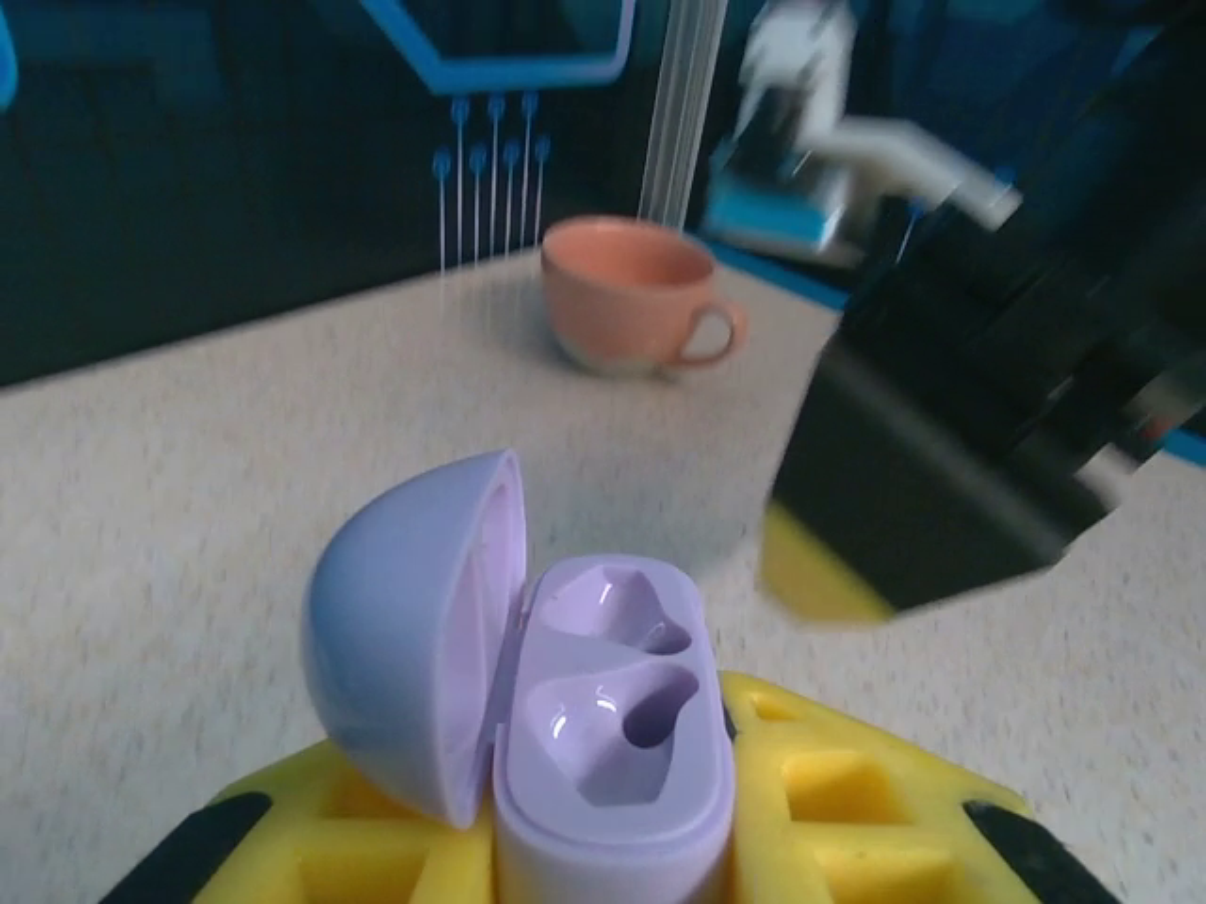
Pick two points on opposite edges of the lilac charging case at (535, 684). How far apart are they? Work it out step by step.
Actual span ≈ 4.2 cm
Edge pixels: (354, 519), (725, 858)
Span in pixels = √((725 − 354)² + (858 − 519)²) = 503 px
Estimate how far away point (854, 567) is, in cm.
15.4
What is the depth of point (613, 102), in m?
0.681
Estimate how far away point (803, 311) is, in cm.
64.1
